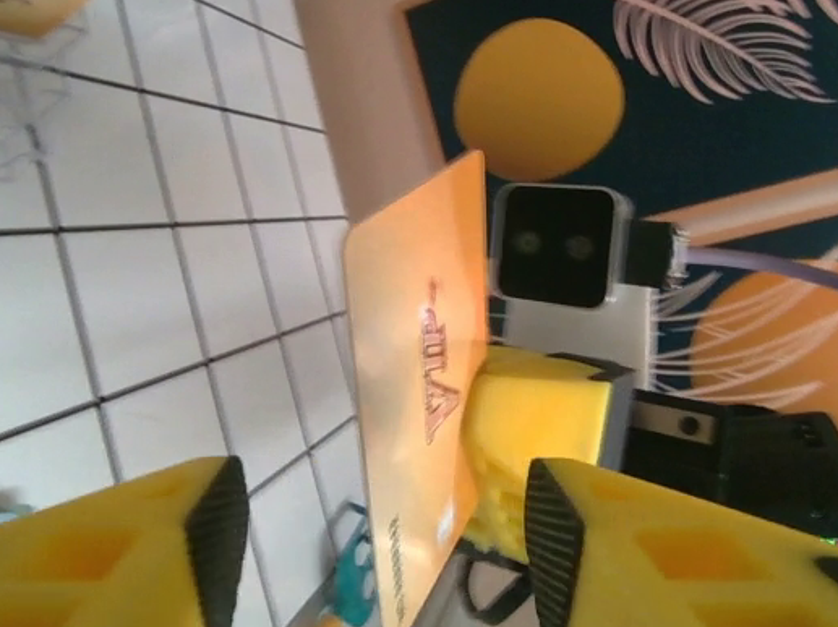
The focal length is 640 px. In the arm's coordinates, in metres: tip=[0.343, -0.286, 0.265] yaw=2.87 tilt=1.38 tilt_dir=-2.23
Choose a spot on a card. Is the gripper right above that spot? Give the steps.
Card: pixel (420, 396)
Where the gripper would land: left of the picture
Offset right in the picture ≈ 0.016 m
Offset up in the picture ≈ 0.022 m
Picture right, in the arm's axes = (cos(yaw), sin(yaw)) = (cos(2.87), sin(2.87)) = (-0.963, 0.268)
Picture up, in the arm's axes = (-sin(yaw), cos(yaw)) = (-0.268, -0.963)
Move = offset right × picture right + offset up × picture up = 0.016 × (-0.963, 0.268) + 0.022 × (-0.268, -0.963) = (-0.021, -0.017) m
Goal = tip + move = (0.343, -0.286) + (-0.021, -0.017) = (0.322, -0.303) m
Distance to move = √((-0.021)² + (-0.017)²) = 0.027 m
Lined up (within 0.02 m)? 0.027 ≥ 0.02, so no
